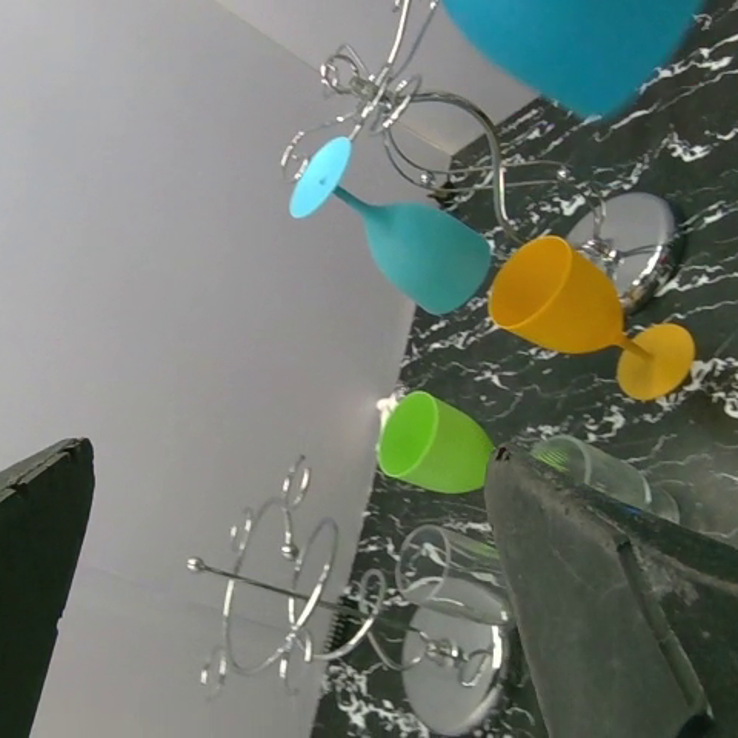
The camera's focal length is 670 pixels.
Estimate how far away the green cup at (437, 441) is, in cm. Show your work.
Physical span ≈ 7.4 cm
Edges: (422, 486), (450, 406)
Span in the image = √((450 - 422)² + (486 - 406)²) = 85 px
Depth = focal length · physical span / span in the image = 670 · 7.4 / 85 = 58.3 cm
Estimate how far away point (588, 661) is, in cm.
9.8
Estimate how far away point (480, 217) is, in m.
0.965
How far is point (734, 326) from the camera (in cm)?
54.8
